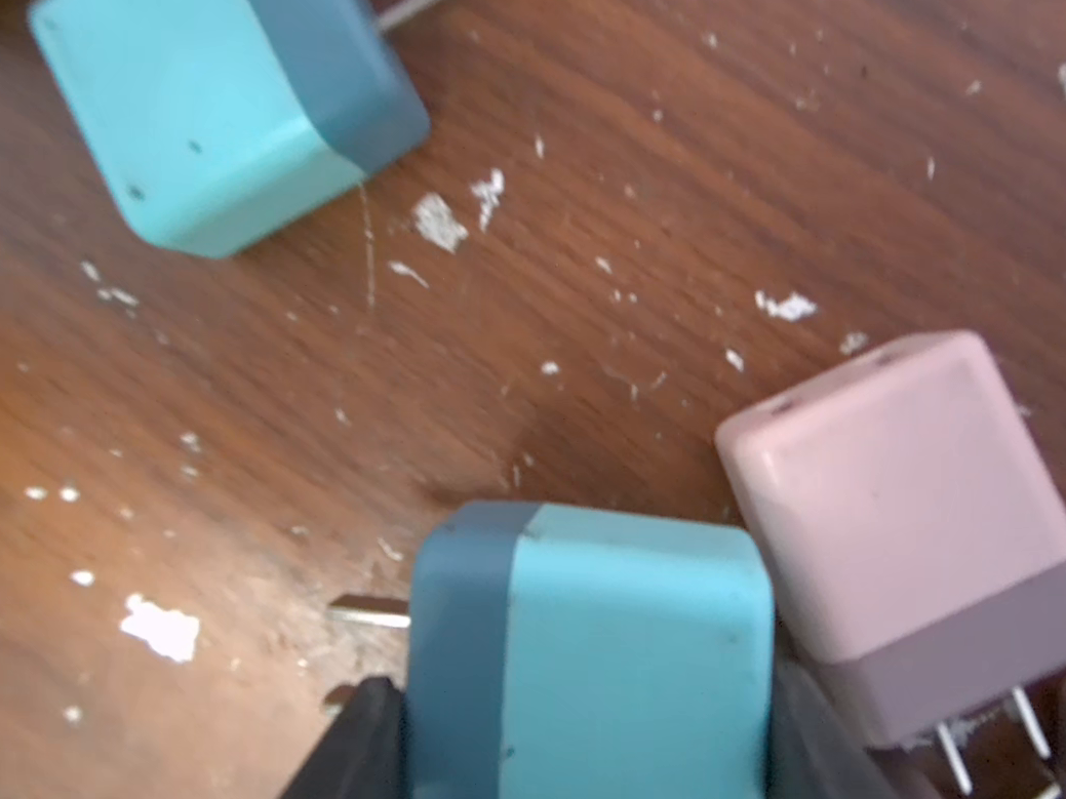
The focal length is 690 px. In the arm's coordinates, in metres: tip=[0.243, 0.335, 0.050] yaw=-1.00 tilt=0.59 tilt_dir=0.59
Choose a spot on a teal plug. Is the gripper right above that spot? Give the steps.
Teal plug: at (634, 661)
Spot straight below the gripper: (557, 715)
Error right in the image ≈ 0.011 m
Error up in the image ≈ 0.007 m
Image right, in the arm's axes = (cos(yaw), sin(yaw)) = (cos(-1.00), sin(-1.00)) = (0.540, -0.841)
Image up, in the arm's axes = (-sin(yaw), cos(yaw)) = (0.841, 0.540)
Move = error right * image right + error up * image up = 0.011 * (0.540, -0.841) + 0.007 * (0.841, 0.540) = (0.012, -0.005) m
Target = tip + move = (0.243, 0.335) + (0.012, -0.005) = (0.255, 0.330) m
Distance to move = sqrt(0.012^2 + (-0.005)^2) = 0.013 m
Lined up (within 0.02 m)? 0.013 < 0.02, so yes
